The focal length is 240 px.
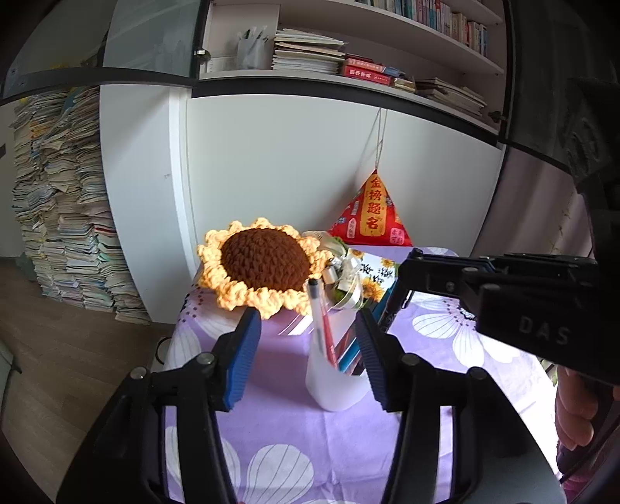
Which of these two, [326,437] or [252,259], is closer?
[326,437]

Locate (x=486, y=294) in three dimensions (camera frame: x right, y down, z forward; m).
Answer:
(0.063, 0.015, 0.068)

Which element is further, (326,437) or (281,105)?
(281,105)

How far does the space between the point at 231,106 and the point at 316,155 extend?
256mm

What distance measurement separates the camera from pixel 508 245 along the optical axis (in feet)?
2.291

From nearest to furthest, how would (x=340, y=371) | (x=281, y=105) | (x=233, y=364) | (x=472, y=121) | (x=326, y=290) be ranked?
(x=233, y=364) → (x=340, y=371) → (x=326, y=290) → (x=281, y=105) → (x=472, y=121)

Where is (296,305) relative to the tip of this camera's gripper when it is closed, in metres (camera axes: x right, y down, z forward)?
(-0.019, 0.032, 0.166)

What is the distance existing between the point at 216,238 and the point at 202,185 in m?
0.302

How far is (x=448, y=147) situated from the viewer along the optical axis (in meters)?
0.603

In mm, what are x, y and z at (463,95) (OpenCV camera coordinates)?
(569, -590, 604)

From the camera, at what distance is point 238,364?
0.263ft

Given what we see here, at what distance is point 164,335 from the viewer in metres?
0.798

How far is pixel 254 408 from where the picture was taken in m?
0.209

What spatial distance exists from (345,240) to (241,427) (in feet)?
1.544

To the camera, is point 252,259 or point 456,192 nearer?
point 252,259

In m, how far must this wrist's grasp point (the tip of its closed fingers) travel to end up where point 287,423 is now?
0.159

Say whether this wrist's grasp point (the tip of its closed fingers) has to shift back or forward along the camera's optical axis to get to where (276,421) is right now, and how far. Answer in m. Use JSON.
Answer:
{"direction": "forward", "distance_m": 0.069}

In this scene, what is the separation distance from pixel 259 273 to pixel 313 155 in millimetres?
400

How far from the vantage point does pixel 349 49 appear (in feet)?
2.125

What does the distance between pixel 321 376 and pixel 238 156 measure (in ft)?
1.790

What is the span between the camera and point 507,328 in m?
0.055

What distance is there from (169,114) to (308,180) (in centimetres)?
40.3

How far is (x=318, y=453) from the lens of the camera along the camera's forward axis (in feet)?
0.566

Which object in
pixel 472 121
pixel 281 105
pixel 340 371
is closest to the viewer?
pixel 340 371

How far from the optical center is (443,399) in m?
0.061

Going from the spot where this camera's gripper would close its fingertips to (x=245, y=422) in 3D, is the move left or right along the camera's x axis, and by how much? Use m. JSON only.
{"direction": "left", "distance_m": 0.068}

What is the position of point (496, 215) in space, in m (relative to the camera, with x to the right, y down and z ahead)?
(0.762, -0.156, 0.755)
